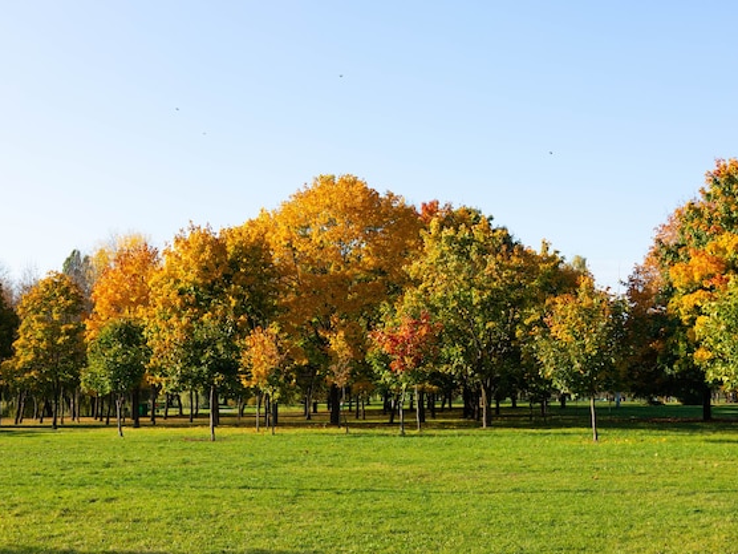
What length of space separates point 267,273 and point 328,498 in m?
31.8

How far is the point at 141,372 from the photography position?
4796 centimetres

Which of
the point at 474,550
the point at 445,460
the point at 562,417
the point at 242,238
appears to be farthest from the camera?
the point at 562,417

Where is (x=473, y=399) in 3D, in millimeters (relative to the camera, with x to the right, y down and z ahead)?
(9139, 10709, 66718)

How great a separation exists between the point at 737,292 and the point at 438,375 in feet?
82.9

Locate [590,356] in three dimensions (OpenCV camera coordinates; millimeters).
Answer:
(10181, 3669, 35027)

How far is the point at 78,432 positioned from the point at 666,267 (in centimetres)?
3910

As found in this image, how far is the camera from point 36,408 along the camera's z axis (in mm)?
76368

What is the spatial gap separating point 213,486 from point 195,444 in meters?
15.0

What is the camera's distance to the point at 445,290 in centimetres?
4886

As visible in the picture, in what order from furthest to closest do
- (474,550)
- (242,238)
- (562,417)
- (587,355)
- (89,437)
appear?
(562,417), (242,238), (89,437), (587,355), (474,550)

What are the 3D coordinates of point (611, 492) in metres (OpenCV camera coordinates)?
(6.08, 5.39, 19.07)

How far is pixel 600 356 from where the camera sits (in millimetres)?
35181

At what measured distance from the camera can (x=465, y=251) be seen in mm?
51321

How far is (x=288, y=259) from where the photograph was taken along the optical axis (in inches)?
2068

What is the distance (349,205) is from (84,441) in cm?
2294

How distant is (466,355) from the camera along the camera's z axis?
160ft

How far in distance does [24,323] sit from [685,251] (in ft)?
158

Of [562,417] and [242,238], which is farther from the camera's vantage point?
[562,417]

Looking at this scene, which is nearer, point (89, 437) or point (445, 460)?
point (445, 460)

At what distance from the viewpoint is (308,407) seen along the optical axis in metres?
69.5

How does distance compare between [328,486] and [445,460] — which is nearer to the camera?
[328,486]

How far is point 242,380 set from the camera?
42.2 m
